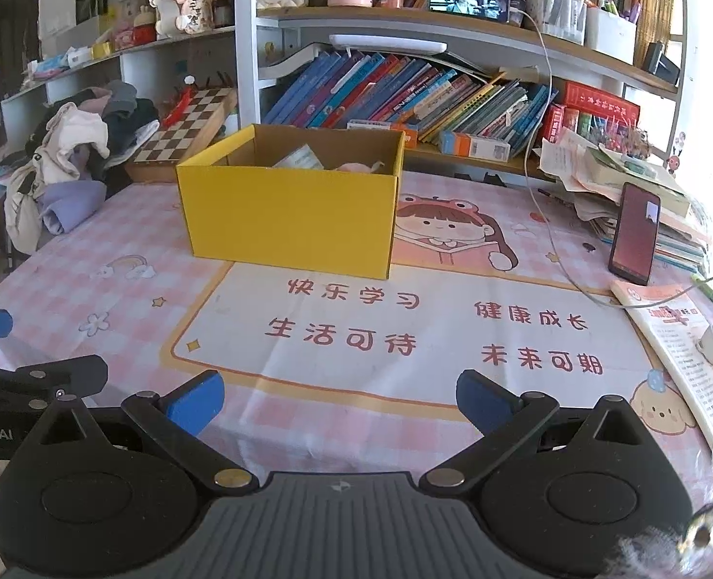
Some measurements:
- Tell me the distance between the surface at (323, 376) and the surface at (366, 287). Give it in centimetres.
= 12.7
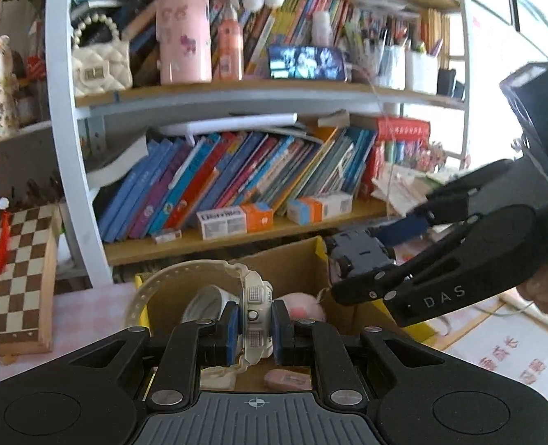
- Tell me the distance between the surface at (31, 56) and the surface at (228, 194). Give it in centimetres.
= 51.7
